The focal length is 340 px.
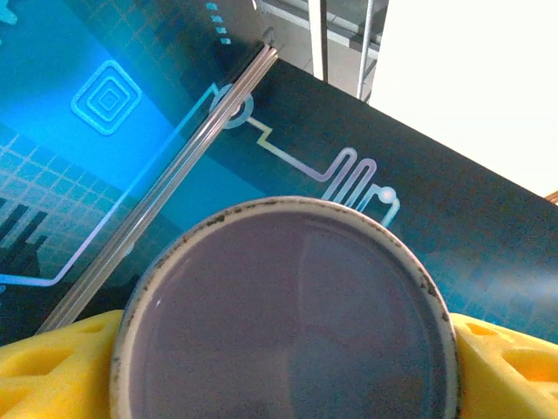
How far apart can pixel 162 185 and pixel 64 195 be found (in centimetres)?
24.1

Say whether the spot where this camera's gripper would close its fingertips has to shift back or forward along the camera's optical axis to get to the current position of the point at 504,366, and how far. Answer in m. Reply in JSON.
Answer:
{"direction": "back", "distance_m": 0.024}

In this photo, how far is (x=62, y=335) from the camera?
77 millimetres

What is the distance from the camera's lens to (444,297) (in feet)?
2.365

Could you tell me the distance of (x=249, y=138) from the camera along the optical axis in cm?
88.4

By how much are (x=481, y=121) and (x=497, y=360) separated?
2.734 meters

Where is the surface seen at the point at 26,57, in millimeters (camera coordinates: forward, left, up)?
(472, 355, 213)

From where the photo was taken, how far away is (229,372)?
0.271 feet

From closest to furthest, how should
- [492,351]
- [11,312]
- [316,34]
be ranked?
[492,351] < [11,312] < [316,34]

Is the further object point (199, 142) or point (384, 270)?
point (199, 142)

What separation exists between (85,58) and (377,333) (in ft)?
2.068

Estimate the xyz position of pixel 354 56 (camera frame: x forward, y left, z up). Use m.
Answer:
(2.864, -0.640, 1.294)

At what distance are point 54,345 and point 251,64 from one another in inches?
36.86

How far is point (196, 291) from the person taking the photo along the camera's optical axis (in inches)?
3.21

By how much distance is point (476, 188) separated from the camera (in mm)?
769

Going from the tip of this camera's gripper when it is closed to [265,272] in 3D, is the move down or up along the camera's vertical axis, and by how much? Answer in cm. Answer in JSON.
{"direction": "up", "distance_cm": 1.8}

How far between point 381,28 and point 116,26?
2367 mm

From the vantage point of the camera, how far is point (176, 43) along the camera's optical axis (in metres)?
0.675

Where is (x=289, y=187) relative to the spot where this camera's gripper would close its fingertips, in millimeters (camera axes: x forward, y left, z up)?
(741, -23, 88)

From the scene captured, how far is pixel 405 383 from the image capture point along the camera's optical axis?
0.079m

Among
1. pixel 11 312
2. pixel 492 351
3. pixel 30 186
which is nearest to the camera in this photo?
pixel 492 351

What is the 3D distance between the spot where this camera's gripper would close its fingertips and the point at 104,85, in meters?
0.640

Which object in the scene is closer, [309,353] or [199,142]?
[309,353]

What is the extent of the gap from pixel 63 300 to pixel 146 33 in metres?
0.636

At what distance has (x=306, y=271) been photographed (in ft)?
0.284

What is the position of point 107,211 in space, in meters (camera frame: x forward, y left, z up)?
(0.772, 0.392, -0.006)

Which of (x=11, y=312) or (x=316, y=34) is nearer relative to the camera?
(x=11, y=312)
